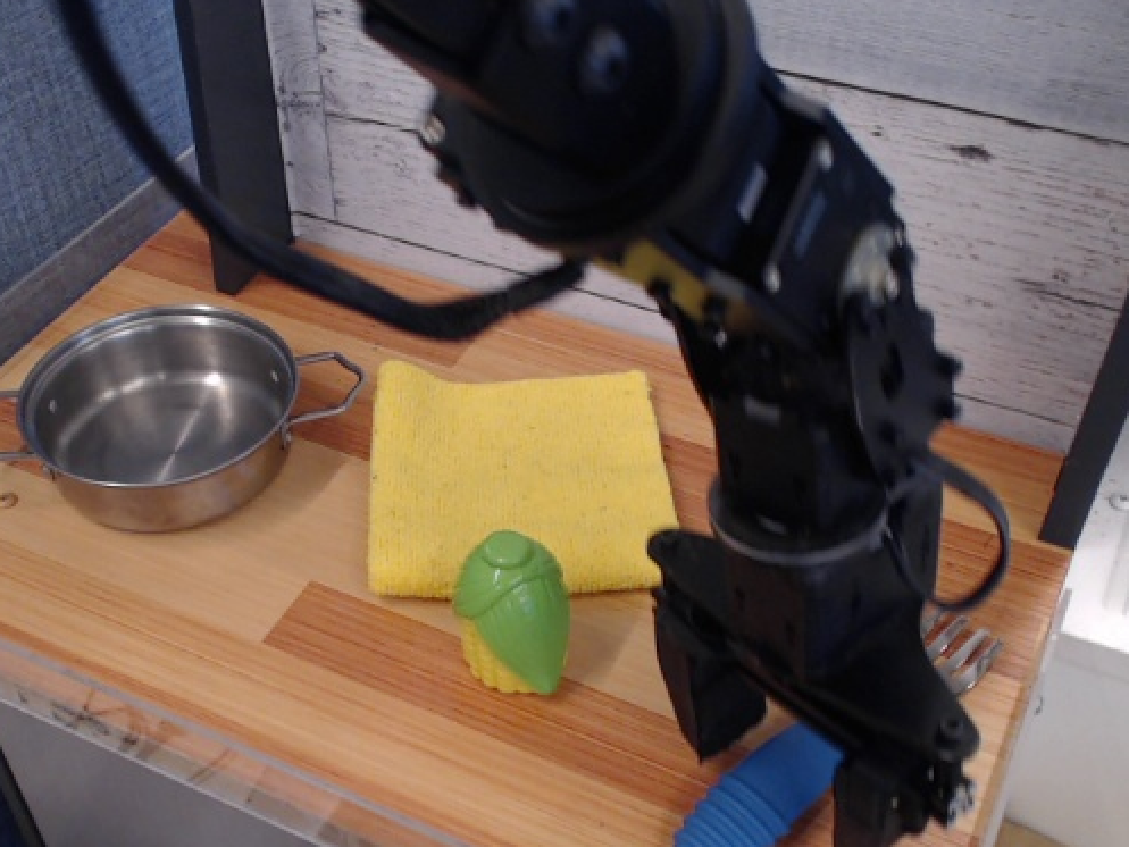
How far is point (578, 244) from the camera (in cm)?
20.5
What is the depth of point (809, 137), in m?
0.238
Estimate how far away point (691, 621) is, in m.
0.370
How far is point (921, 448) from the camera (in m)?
0.300
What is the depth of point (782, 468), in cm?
29.3
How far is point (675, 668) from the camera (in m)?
0.378
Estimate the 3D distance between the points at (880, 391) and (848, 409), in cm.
1.2
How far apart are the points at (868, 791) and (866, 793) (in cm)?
0.2
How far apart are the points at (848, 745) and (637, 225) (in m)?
0.186
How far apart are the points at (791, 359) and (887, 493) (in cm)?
4.1
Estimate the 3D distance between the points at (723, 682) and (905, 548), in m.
0.077
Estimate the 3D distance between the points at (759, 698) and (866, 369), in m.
0.159
